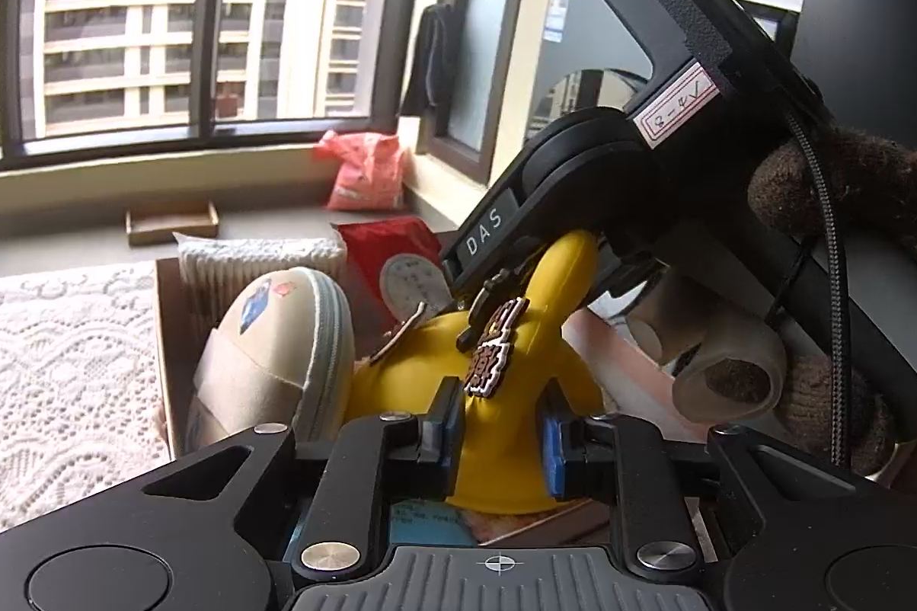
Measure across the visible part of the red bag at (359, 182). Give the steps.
Real size ~ 26.0 cm
Edge pixels: (359, 133), (359, 209)
Apparent size = 209 - 133 = 76 px
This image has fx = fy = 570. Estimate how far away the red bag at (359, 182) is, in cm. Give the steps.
Depth = focal length * real size / apparent size = 570 * 26.0 / 76 = 195.0 cm
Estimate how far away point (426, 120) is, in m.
1.842
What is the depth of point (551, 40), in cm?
123.9
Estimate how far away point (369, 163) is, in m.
1.855
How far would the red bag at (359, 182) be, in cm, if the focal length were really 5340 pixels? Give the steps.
Depth = focal length * real size / apparent size = 5340 * 26.0 / 76 = 1826.8 cm
